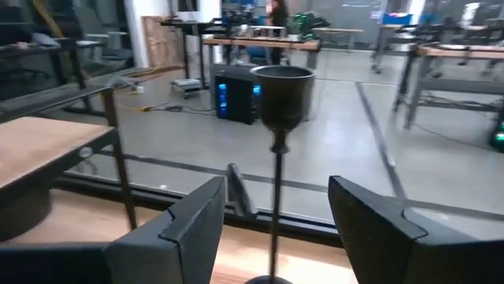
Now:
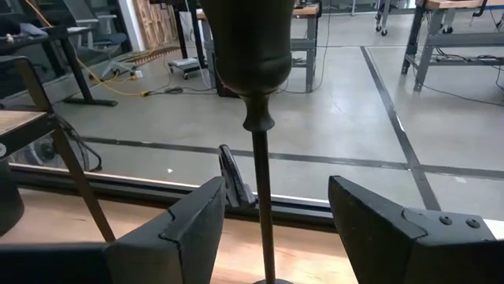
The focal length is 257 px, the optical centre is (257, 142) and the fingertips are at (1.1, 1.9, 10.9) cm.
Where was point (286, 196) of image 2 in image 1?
[283, 211]
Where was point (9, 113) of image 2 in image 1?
[82, 124]
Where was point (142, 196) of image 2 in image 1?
[147, 200]
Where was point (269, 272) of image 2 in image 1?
[273, 268]
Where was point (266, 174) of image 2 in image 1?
[278, 189]
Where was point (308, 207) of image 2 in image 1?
[301, 221]
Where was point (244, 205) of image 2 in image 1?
[248, 215]
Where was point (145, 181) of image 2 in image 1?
[150, 188]
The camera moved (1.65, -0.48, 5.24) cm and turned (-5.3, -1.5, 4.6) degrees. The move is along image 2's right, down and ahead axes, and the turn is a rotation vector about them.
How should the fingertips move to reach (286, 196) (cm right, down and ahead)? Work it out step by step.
Match in image 1: (283, 211)
Lens distortion: small
Corrected for the turn = (283, 211) rotated by (5.3, 1.5, -4.6) degrees = (294, 184)
Shift in y = 184 - 196 = -12 px
Pixels from centre = 184 - 142 = 42 px
Depth = (focal length * move down - pixels from centre * move ahead) / shift = (257 * (-0.48) - 42 * 5.24) / (-12) = (-123.36 - 220.08) / (-12) = -343.44 / (-12) = 28.6 cm
Right of the camera = (x - centre x) * depth / focal length = (286 - 257) * 28.6 / 257 = 3.2 cm
Down from the camera = (y - centre y) * depth / focal length = (196 - 142) * 28.6 / 257 = 6.0 cm
From the fingertips = (right, down, depth) - fingertips = (3.2, 6.0, 28.6) - (1.1, 1.9, 10.9) = (2.1, 4.1, 17.7) cm
Would closing now pinch that exact spot? no
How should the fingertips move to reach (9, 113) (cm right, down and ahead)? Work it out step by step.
Match in image 1: (82, 124)
Lens distortion: small
Corrected for the turn = (82, 124) rotated by (5.3, 1.5, -4.6) degrees = (88, 114)
Shift in x = 88 - 9 = 79 px
Pixels from centre = 88 - 257 = -169 px
Depth = (focal length * move right - pixels from centre * move ahead) / shift = (257 * 1.65 - (-169) * 5.24) / 79 = (424.05 - (-885.56)) / 79 = 1309.61 / 79 = 16.6 cm
Right of the camera ~ -16.2 cm
Down from the camera ~ -1.9 cm
From the fingertips = (right, down, depth) - fingertips = (-16.2, -1.9, 16.6) - (1.1, 1.9, 10.9) = (-17.3, -3.8, 5.7) cm
Would closing now pinch that exact spot? no
